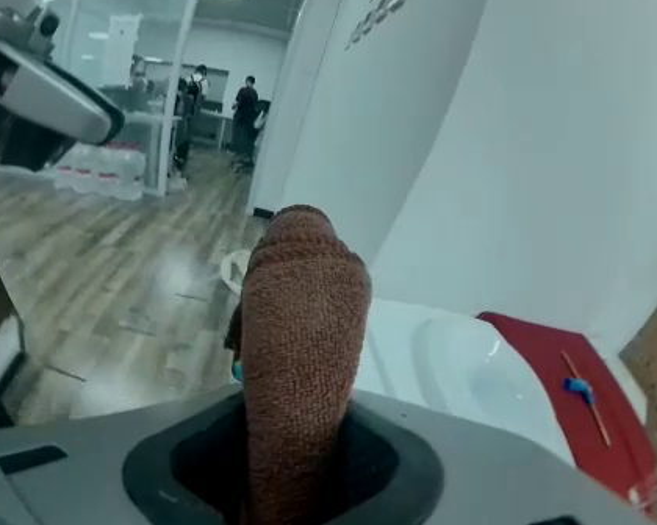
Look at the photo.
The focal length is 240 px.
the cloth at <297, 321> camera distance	7.4 cm
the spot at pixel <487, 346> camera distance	22.4 cm
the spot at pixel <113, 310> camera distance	85.5 cm
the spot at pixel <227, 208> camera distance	223.3 cm
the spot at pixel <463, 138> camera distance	33.0 cm
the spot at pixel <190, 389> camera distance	77.2 cm
